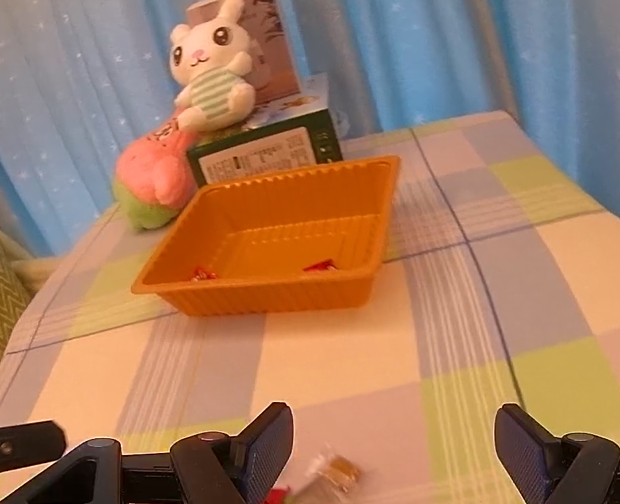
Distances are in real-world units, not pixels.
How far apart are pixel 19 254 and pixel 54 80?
0.615m

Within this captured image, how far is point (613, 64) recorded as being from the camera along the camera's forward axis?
723 millimetres

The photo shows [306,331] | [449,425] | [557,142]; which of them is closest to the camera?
[449,425]

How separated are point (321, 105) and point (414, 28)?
361 mm

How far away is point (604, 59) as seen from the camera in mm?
732

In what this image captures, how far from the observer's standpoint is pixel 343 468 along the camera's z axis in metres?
0.324

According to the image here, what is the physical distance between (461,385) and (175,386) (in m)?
0.272

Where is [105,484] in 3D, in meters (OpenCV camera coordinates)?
(-0.036, 0.037, 0.073)

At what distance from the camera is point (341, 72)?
0.856m

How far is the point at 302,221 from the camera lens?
0.639 meters

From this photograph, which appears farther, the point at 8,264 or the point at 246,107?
the point at 8,264

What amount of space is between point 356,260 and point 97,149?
3.167ft

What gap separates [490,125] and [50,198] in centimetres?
127.2

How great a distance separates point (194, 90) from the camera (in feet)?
2.179

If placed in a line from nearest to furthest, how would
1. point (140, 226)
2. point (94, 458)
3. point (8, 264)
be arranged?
point (94, 458) < point (140, 226) < point (8, 264)

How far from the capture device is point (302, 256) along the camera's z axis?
1.915 feet

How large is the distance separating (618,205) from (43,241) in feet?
5.411

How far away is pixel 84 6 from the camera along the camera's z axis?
3.141ft

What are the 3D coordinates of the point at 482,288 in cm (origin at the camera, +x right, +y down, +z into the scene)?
(16.1, 3.3, 45.1)

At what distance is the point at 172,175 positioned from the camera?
0.730 meters

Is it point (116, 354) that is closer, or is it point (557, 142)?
point (116, 354)

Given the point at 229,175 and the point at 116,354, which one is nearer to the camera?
the point at 116,354

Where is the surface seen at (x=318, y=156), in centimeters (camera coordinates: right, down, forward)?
(0.9, -12.7, 66.3)
